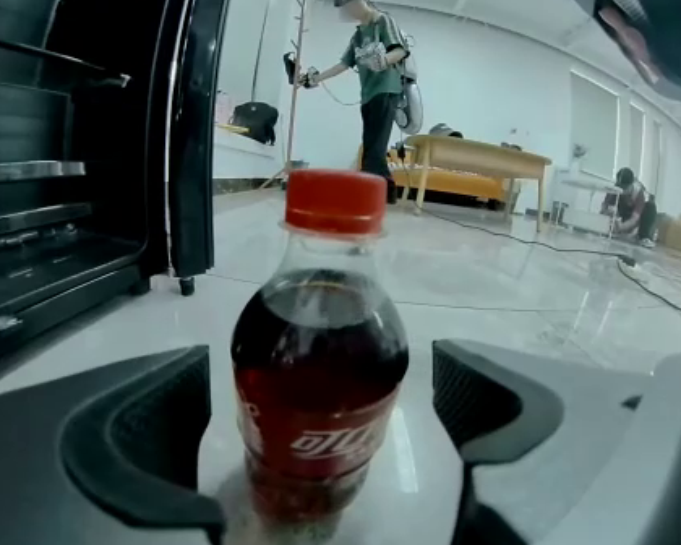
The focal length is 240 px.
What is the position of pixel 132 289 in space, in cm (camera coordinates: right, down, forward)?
(-26.1, 3.2, 25.2)

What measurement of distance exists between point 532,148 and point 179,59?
418.4 cm

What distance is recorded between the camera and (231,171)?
1.339 metres

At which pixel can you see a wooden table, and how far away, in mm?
(475, 169), 1269 mm

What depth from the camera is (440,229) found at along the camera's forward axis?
0.968 metres

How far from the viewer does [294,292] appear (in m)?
0.090

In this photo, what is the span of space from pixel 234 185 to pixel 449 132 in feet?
4.497

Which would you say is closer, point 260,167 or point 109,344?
point 109,344

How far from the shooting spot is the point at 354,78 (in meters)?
2.532

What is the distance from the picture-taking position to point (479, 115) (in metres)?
2.641

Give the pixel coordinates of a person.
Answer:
(368,62)

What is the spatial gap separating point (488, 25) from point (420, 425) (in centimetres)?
454.5

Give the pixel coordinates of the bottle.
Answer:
(320, 370)

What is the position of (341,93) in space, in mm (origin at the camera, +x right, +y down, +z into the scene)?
(37, -2283, 2607)

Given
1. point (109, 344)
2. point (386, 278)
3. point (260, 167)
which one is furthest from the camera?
point (260, 167)

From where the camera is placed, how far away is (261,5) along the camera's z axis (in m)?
1.328

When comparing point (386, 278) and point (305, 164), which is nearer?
point (386, 278)

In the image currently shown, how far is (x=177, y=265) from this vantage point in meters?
0.255

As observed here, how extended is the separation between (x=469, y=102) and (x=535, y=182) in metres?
1.469

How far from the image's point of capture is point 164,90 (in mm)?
186
